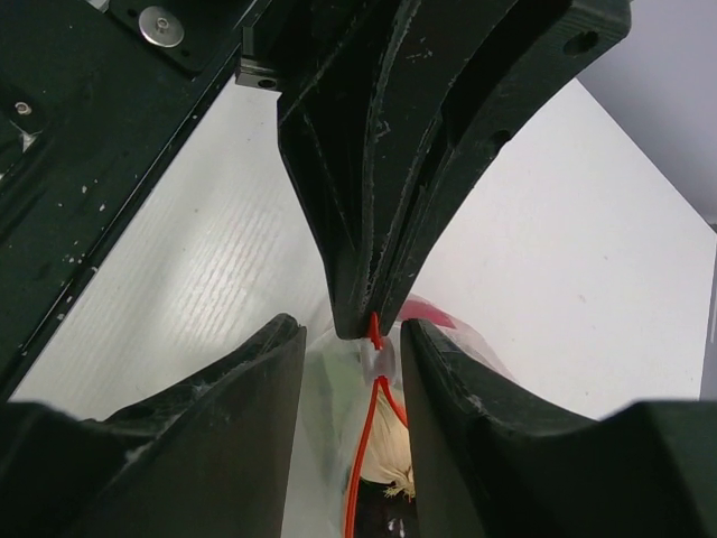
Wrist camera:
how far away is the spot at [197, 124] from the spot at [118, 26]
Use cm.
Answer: Approx. 8.0 cm
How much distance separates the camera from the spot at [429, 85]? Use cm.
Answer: Approx. 11.8 cm
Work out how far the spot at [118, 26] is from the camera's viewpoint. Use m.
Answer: Approx. 0.323 m
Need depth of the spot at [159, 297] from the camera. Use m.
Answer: Approx. 0.316 m
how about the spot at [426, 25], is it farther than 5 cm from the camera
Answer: Yep
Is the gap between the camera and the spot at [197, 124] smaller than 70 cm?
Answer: Yep
